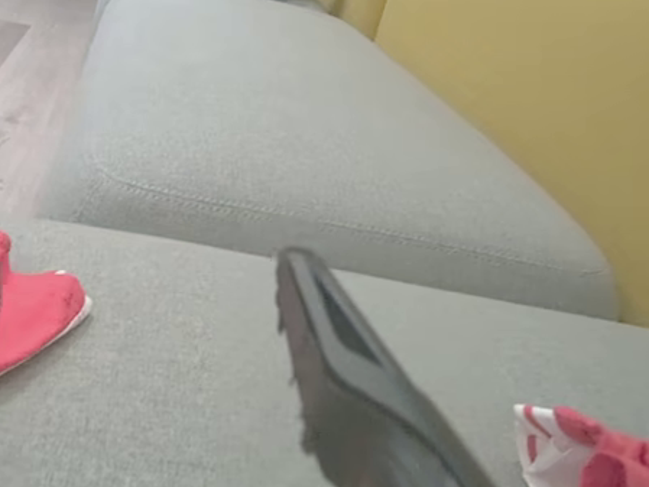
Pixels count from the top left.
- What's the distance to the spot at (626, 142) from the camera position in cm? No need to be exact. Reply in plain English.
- I'd say 87 centimeters.
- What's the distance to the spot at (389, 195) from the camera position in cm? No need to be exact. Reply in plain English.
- I'd say 71 centimeters.
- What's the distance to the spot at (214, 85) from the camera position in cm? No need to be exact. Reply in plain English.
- I'd say 81 centimeters.
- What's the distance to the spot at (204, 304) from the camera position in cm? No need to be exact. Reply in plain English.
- I'd say 40 centimeters.
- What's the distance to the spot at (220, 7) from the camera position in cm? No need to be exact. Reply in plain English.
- I'd say 129 centimeters.
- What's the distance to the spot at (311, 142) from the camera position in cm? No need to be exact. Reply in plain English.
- I'd say 74 centimeters.
